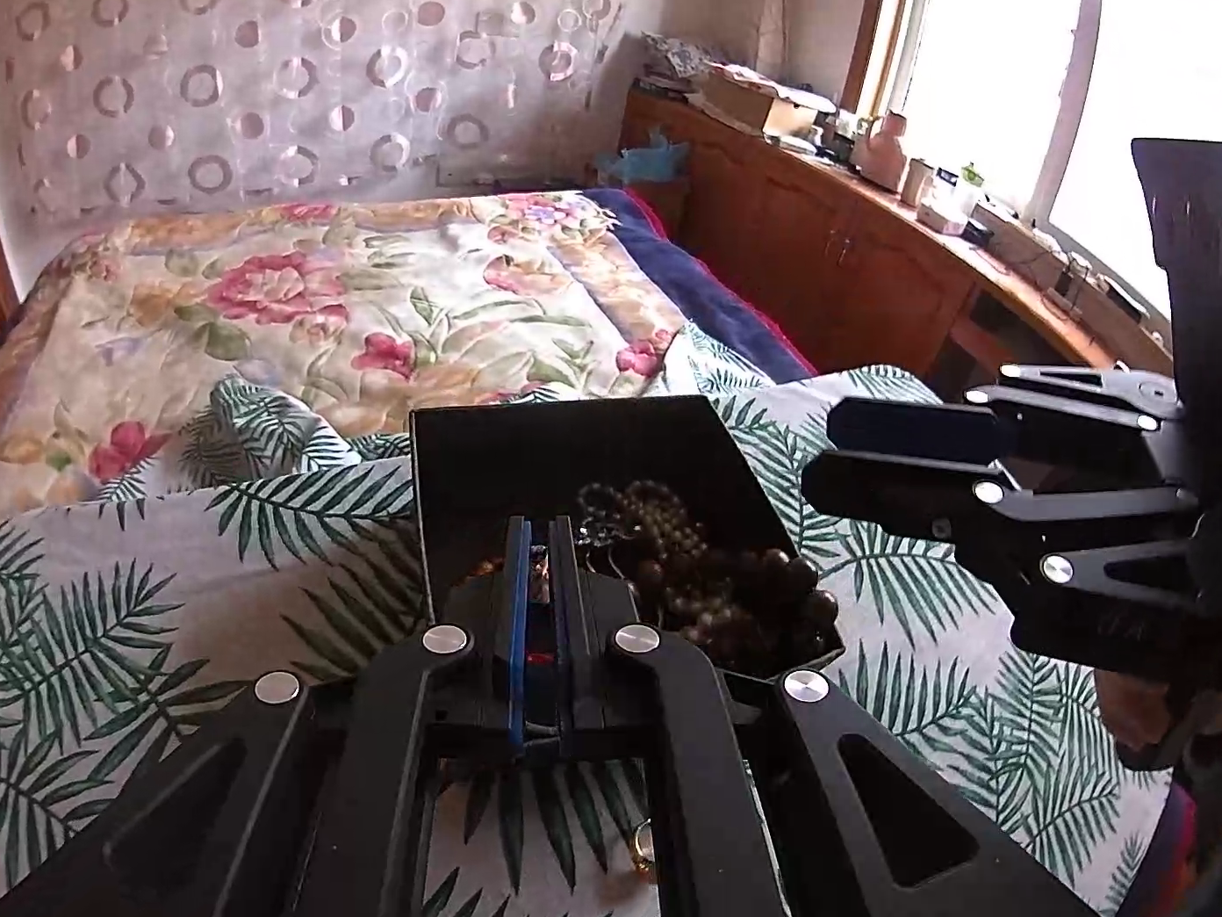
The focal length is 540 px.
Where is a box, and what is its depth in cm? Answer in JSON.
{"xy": [485, 465], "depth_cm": 21.5}
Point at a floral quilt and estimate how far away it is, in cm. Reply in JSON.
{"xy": [373, 314], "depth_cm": 84.2}
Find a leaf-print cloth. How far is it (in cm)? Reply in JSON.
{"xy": [104, 623], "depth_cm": 15.7}
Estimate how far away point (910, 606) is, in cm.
21.8
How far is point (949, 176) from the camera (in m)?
1.177
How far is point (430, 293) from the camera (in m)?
0.915
